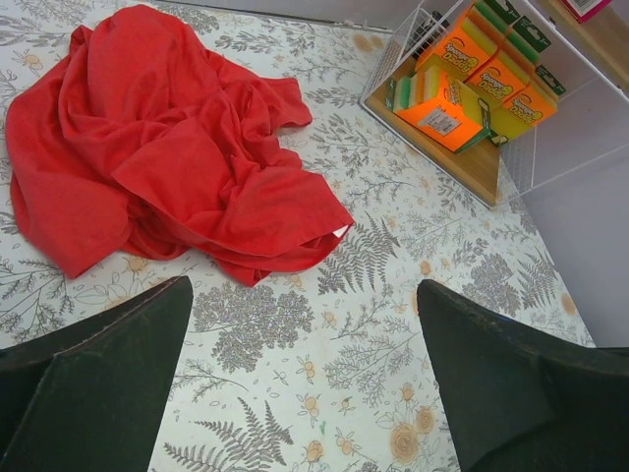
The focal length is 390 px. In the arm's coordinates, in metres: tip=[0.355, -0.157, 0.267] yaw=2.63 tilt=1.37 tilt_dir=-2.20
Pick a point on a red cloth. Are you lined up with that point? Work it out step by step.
Red cloth: at (144, 151)
Spot straight below the gripper: (168, 365)
Gap right in the image ~ -0.061 m
Gap up in the image ~ 0.165 m
Image right, in the arm's axes = (cos(yaw), sin(yaw)) = (cos(2.63), sin(2.63)) = (-0.872, 0.490)
Image up, in the arm's axes = (-sin(yaw), cos(yaw)) = (-0.490, -0.872)
Move = gap right * image right + gap up * image up = -0.061 * (-0.872, 0.490) + 0.165 * (-0.490, -0.872) = (-0.028, -0.174) m
Target = tip + move = (0.355, -0.157) + (-0.028, -0.174) = (0.327, -0.331) m
Distance to move = sqrt((-0.028)**2 + (-0.174)**2) = 0.176 m
Lined up (within 0.02 m)? 0.176 >= 0.02, so no
